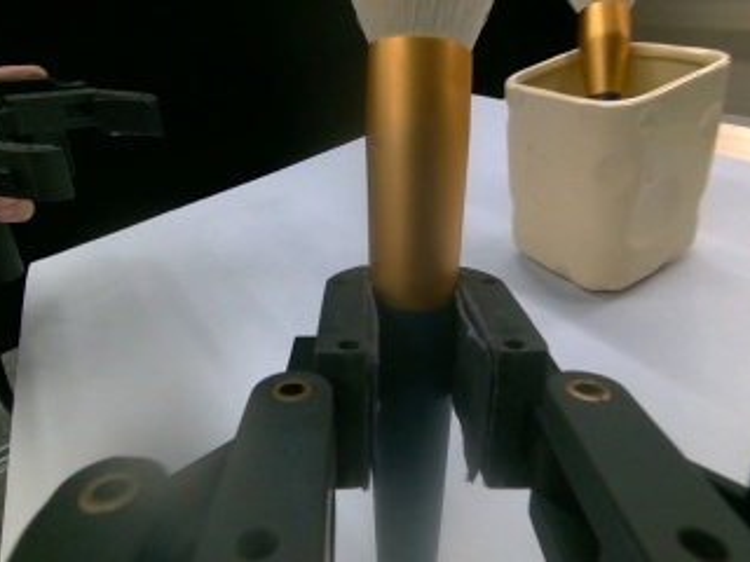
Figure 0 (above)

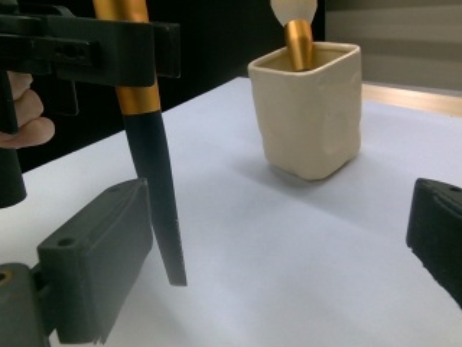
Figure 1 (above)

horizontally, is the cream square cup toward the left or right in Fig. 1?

Right

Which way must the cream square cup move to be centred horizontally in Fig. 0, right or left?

Left

